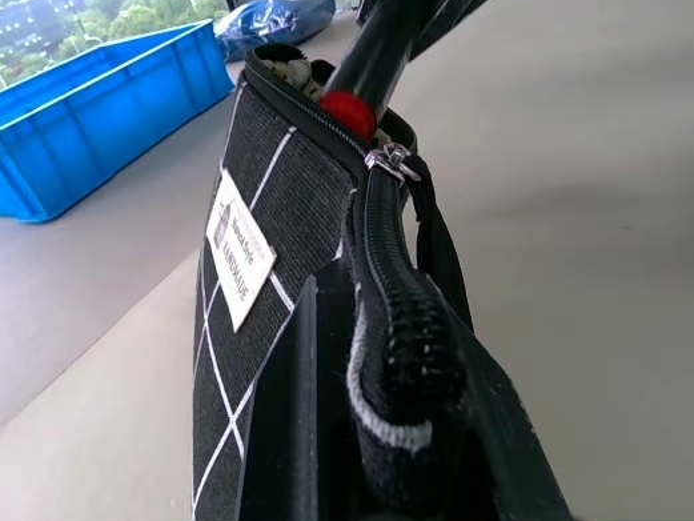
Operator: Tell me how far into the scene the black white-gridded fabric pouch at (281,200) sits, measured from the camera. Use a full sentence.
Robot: The distance between the lens and the black white-gridded fabric pouch at (281,200) is 4.9 inches.
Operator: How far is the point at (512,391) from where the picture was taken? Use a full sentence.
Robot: From the lens, the point at (512,391) is about 2.7 inches away.
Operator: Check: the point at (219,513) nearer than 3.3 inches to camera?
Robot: No.
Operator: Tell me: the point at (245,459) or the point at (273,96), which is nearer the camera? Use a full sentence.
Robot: Of the point at (245,459) and the point at (273,96), nearest the camera position is the point at (245,459).
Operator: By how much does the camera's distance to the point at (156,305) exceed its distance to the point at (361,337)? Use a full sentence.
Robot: Measured from the camera, the point at (156,305) sits behind the point at (361,337) by 7.0 inches.
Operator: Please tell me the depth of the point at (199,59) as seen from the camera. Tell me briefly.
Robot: The point at (199,59) sits 21.5 inches from the camera.
